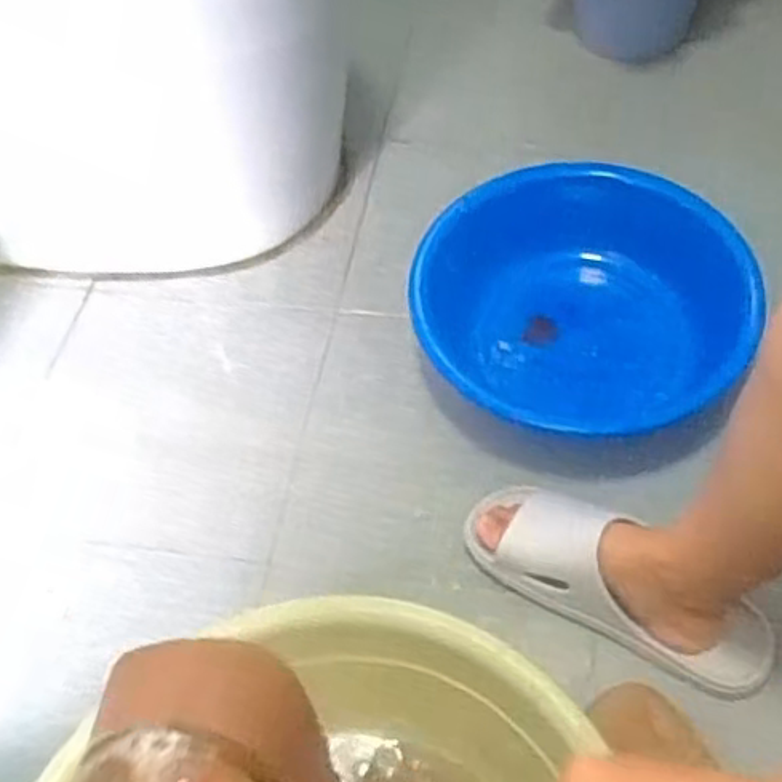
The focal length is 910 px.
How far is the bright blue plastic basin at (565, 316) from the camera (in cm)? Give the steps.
Edge pixels: (407, 300), (766, 300)
True size ≈ 37.1 cm
Apparent size = 766 − 407 = 359 px
Depth = focal length × true size ÷ apparent size = 910 × 37.1 ÷ 359 = 94.0 cm
